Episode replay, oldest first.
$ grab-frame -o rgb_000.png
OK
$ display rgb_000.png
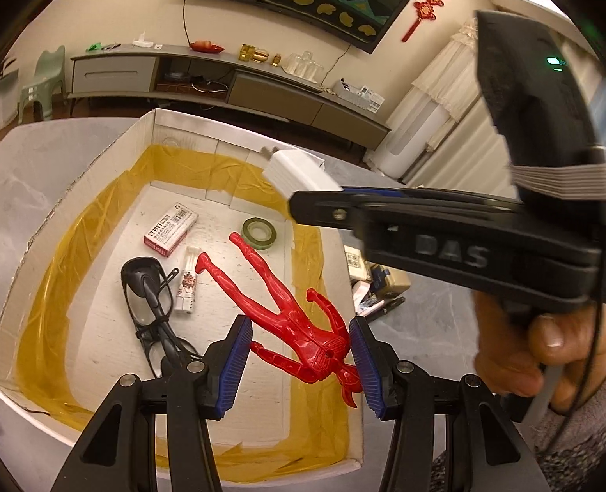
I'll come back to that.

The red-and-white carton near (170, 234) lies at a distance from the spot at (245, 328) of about 19.2 centimeters.
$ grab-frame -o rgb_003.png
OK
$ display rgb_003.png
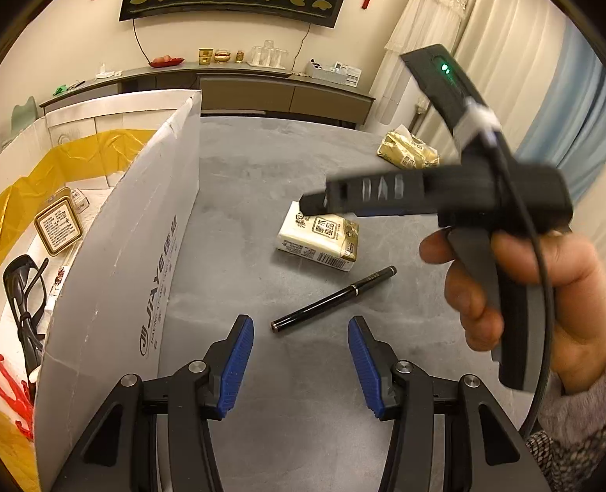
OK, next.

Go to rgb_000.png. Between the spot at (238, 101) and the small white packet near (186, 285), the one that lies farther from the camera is the spot at (238, 101).
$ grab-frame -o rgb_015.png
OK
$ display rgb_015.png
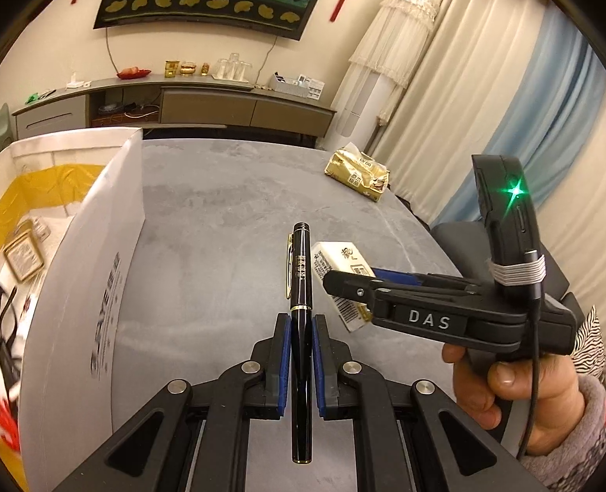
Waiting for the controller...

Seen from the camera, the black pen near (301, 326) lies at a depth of 11.0 centimeters.
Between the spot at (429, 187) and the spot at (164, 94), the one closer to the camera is the spot at (164, 94).
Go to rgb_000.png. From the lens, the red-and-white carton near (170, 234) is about 24.2 centimeters away.
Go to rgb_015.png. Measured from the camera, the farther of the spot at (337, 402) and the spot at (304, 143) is the spot at (304, 143).
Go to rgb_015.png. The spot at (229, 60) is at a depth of 114.9 centimeters.
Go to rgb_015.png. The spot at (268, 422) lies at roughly 15.0 centimeters from the camera.
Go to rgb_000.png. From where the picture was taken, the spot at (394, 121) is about 159.8 centimeters away.
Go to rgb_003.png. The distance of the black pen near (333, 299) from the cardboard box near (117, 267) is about 15.1 centimeters.
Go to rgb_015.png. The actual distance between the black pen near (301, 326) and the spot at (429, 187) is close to 169.7 centimeters.
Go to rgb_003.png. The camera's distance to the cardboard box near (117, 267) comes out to 7.8 centimeters.
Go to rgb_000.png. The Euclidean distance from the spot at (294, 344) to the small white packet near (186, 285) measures 16.2 centimeters.
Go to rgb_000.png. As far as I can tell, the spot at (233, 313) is 23.8 centimeters from the camera.
